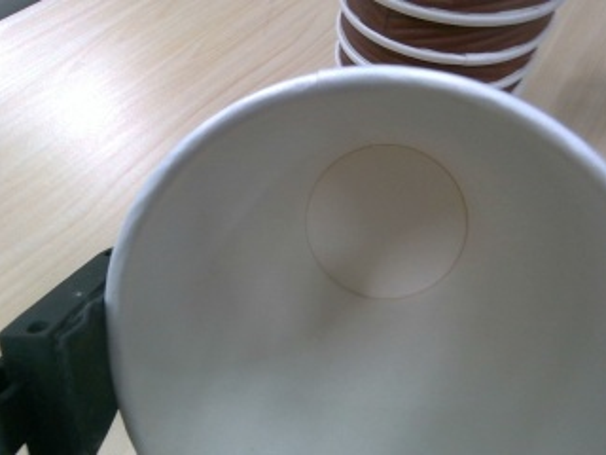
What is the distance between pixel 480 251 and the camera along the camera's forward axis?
97mm

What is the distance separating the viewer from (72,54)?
0.343 meters

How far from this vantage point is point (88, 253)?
235mm

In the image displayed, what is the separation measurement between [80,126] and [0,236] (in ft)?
0.313

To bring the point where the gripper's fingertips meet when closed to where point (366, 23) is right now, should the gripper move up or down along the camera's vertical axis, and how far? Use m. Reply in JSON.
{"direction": "up", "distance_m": 0.084}

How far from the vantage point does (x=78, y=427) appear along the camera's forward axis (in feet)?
0.200

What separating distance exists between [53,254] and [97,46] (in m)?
0.207

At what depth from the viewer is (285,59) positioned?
33.6 centimetres

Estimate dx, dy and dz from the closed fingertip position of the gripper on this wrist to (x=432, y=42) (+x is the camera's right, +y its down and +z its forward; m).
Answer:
(0.035, -0.073, 0.031)

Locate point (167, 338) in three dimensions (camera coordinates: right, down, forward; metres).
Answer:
(-0.026, 0.021, 0.078)

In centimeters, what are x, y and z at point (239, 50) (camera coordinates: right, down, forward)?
(-5.3, -14.8, 34.4)

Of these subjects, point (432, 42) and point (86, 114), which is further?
point (86, 114)

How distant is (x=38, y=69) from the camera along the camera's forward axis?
0.331 metres

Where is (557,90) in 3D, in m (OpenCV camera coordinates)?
(0.197, -0.106, 0.313)

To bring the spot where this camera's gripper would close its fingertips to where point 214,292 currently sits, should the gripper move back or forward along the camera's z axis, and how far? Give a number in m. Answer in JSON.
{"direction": "back", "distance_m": 0.025}

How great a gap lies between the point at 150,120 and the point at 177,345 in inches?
10.00

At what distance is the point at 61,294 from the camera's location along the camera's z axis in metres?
0.066

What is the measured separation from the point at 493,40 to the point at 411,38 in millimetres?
28

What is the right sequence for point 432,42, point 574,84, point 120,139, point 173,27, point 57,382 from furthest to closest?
point 173,27
point 574,84
point 120,139
point 432,42
point 57,382

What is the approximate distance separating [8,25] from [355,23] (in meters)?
0.364

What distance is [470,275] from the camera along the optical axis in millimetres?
100

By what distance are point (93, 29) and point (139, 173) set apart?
186 millimetres

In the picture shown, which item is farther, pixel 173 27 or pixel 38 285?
pixel 173 27

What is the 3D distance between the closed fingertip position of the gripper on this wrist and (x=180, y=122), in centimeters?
22.4

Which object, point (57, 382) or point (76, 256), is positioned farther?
point (76, 256)

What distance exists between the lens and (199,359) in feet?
0.278

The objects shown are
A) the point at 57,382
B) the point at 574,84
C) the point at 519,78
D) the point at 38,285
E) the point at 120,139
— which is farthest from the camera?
the point at 574,84
